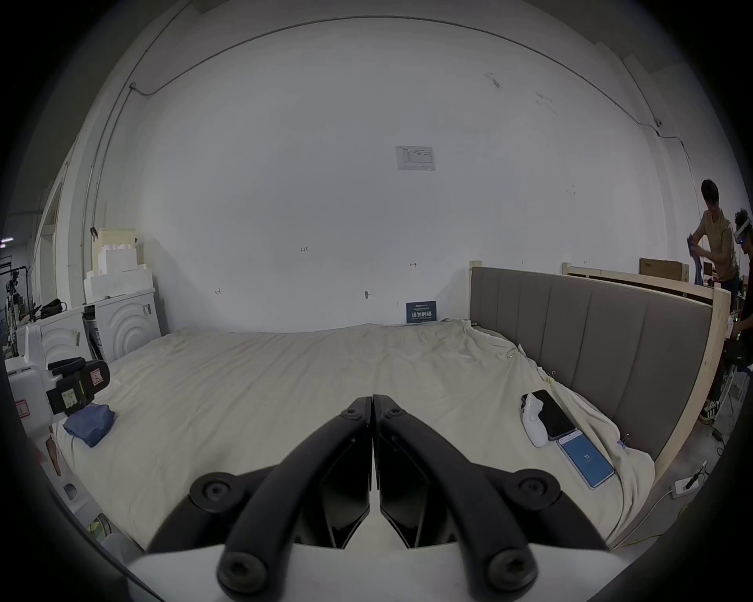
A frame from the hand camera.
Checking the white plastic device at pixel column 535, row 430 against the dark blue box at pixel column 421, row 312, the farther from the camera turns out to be the dark blue box.
